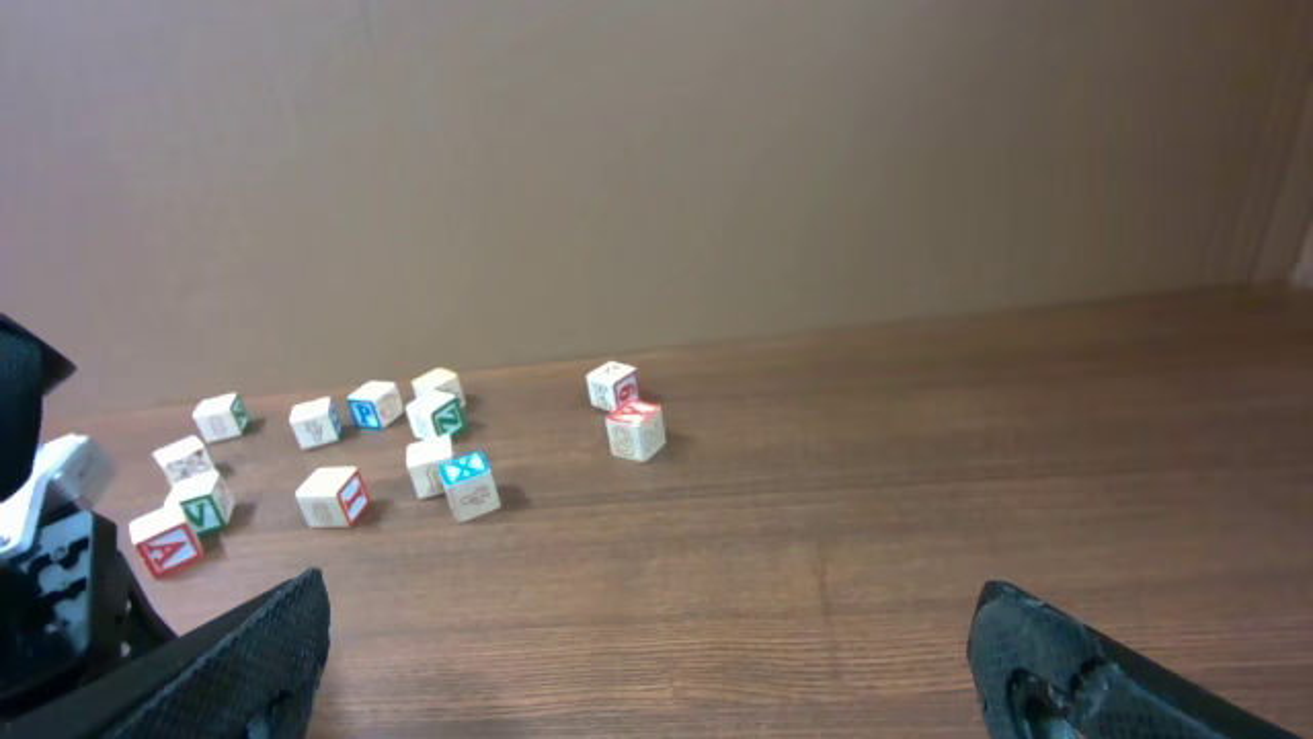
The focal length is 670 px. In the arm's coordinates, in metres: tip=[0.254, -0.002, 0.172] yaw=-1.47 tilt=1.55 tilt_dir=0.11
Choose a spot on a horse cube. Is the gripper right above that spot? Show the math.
Horse cube: pixel (637, 428)
Where the gripper would land: below the image
Error right in the image: about -0.032 m
Error up in the image: about 0.325 m
Image right, in the arm's axes = (cos(yaw), sin(yaw)) = (cos(-1.47), sin(-1.47)) = (0.101, -0.995)
Image up, in the arm's axes = (-sin(yaw), cos(yaw)) = (0.995, 0.101)
Move = error right * image right + error up * image up = -0.032 * (0.101, -0.995) + 0.325 * (0.995, 0.101) = (0.320, 0.065) m
New position = tip + move = (0.254, -0.002) + (0.320, 0.065) = (0.574, 0.063) m
Distance to move = sqrt(0.320^2 + 0.065^2) = 0.327 m
Lined up (within 0.02 m)? 0.327 >= 0.02, so no
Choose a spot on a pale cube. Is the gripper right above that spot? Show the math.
Pale cube: pixel (425, 452)
Where the gripper would land: below the image
Error right in the image: about -0.180 m
Error up in the image: about 0.319 m
Image right, in the arm's axes = (cos(yaw), sin(yaw)) = (cos(-1.47), sin(-1.47)) = (0.101, -0.995)
Image up, in the arm's axes = (-sin(yaw), cos(yaw)) = (0.995, 0.101)
Move = error right * image right + error up * image up = -0.180 * (0.101, -0.995) + 0.319 * (0.995, 0.101) = (0.299, 0.211) m
New position = tip + move = (0.254, -0.002) + (0.299, 0.211) = (0.553, 0.209) m
Distance to move = sqrt(0.299^2 + 0.211^2) = 0.366 m
Lined up (within 0.02 m)? 0.366 >= 0.02, so no
